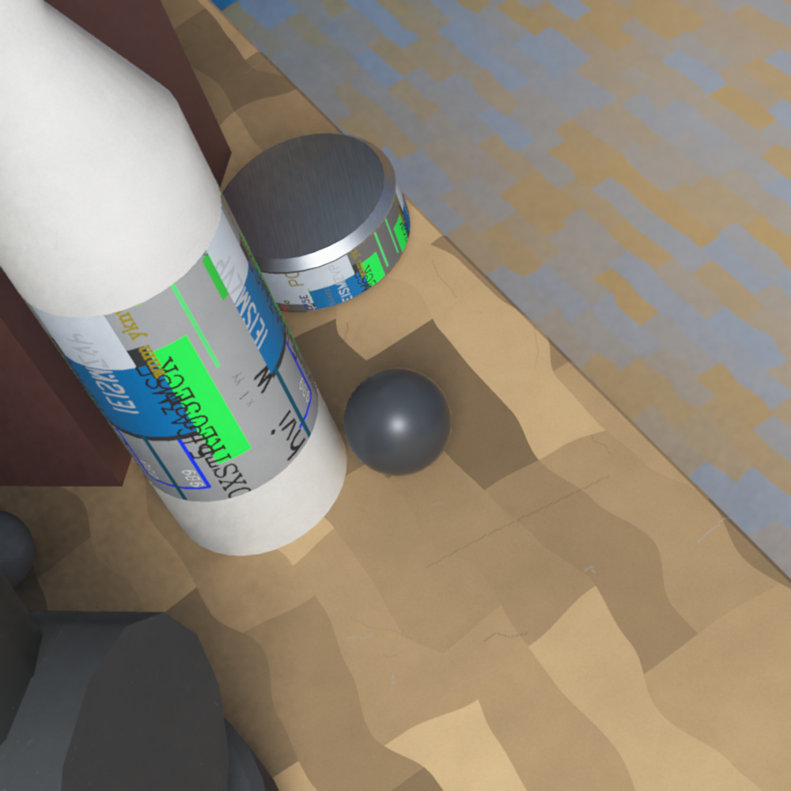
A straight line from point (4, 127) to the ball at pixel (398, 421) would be 196 millimeters long.
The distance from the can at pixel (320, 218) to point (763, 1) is 1614 millimeters.
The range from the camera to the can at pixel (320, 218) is 647 millimeters.
